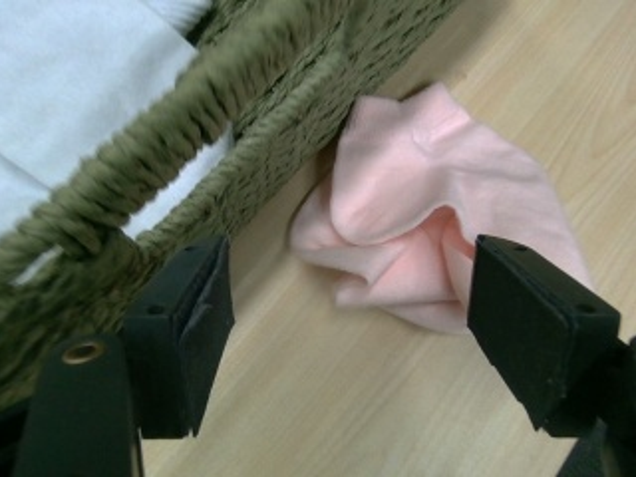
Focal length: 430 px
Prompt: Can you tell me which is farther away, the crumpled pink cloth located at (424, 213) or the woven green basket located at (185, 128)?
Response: crumpled pink cloth

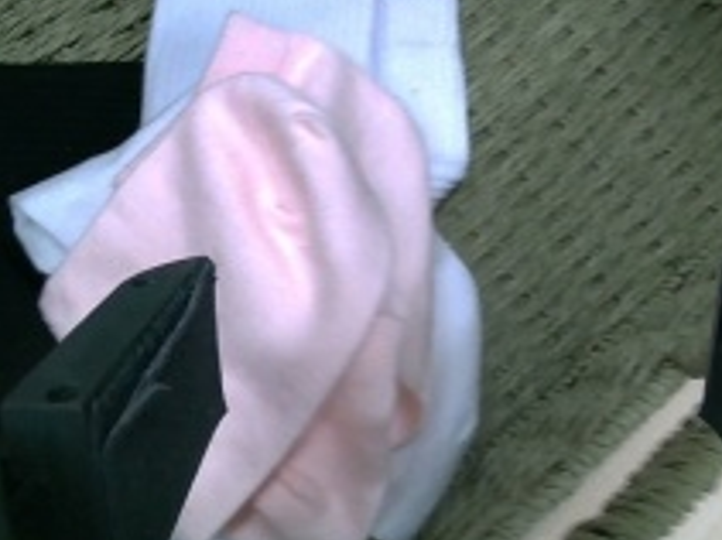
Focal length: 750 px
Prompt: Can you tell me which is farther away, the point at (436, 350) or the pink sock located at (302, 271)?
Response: point at (436, 350)

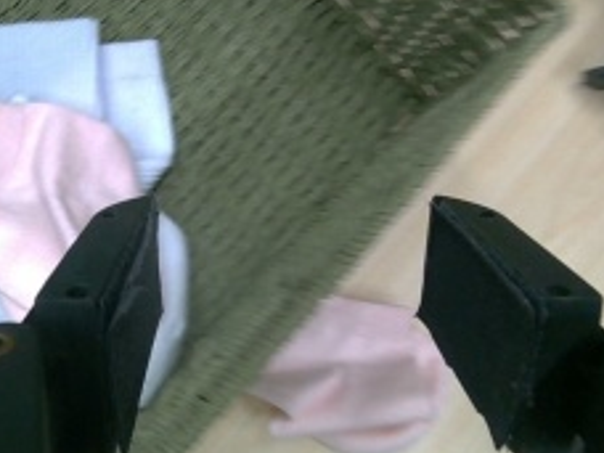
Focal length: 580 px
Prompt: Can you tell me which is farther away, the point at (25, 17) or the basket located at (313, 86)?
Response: basket located at (313, 86)

